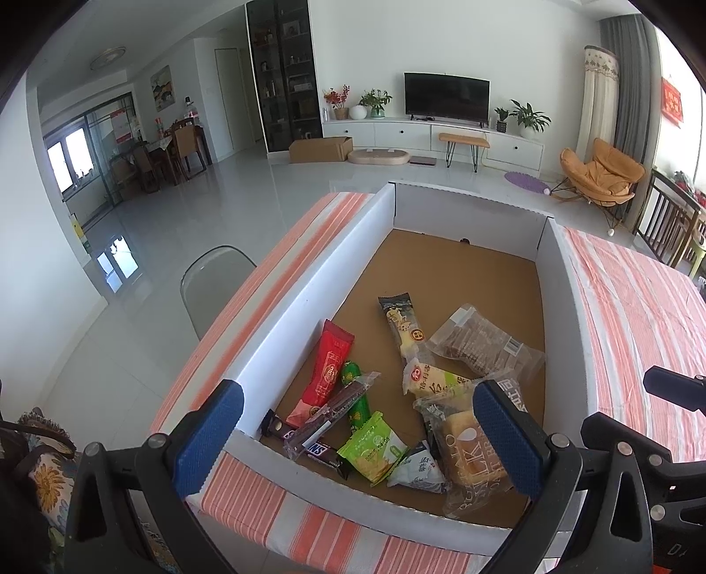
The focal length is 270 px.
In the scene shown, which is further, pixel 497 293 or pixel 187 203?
pixel 187 203

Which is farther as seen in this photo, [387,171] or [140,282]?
[387,171]

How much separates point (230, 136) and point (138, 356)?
3632 millimetres

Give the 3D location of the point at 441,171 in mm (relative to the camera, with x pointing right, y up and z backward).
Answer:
(758, 1181, -2155)

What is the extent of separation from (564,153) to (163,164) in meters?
4.446

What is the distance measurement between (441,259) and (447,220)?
83 mm

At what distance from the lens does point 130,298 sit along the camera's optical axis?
140.5cm

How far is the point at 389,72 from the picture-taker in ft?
6.578

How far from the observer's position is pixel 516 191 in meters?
1.860

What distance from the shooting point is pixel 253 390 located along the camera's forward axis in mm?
242

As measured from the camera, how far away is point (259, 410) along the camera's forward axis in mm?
256

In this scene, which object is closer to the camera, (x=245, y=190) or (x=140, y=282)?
(x=140, y=282)

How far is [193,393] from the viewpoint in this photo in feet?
1.008

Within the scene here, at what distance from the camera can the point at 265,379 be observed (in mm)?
259

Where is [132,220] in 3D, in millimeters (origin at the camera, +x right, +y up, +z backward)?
(-2728, 1012, -2354)

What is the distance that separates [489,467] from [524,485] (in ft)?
0.536

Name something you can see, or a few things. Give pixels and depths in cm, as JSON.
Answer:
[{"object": "snacks", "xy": [432, 379], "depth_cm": 27.7}]

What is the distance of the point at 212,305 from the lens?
694 mm
